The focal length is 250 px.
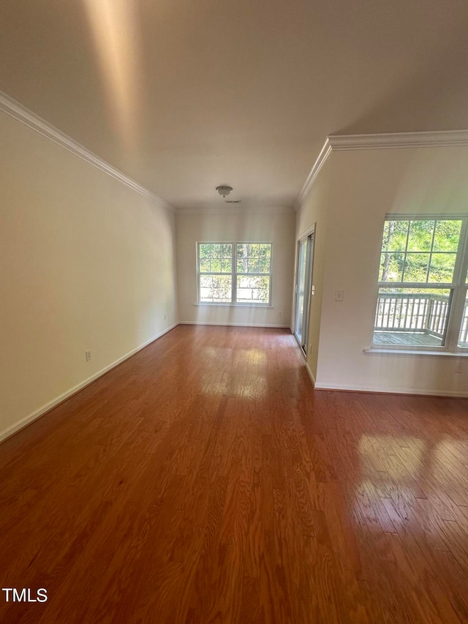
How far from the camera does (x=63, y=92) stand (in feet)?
5.77

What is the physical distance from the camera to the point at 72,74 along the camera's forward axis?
5.23 ft

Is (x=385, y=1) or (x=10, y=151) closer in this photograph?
(x=385, y=1)

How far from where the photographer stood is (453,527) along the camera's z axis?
135cm

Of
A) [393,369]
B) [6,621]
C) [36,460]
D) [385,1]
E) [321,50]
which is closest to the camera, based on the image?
[6,621]

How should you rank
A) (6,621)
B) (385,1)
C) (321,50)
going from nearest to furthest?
(6,621) → (385,1) → (321,50)

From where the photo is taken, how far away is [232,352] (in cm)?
398

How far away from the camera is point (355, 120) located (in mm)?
2064

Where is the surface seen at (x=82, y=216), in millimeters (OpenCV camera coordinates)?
(-1641, -1041, 2688)

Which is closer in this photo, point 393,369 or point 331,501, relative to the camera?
point 331,501

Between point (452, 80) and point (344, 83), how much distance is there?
2.27 ft

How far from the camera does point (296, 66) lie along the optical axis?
1.52 m

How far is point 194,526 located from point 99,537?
48cm

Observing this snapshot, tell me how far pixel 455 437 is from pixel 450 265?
1.66 meters

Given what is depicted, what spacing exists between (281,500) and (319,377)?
1546 millimetres

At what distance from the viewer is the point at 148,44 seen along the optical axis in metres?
1.38

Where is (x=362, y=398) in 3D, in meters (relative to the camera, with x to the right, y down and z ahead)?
(1.38, 0.93, 2.66)

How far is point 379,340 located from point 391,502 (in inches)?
65.7

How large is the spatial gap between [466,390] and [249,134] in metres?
3.47

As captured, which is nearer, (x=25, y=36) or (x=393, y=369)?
(x=25, y=36)

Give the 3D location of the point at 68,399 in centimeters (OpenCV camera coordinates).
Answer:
(-170, 89, 254)

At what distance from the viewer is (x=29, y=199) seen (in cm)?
206

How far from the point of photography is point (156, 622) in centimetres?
96
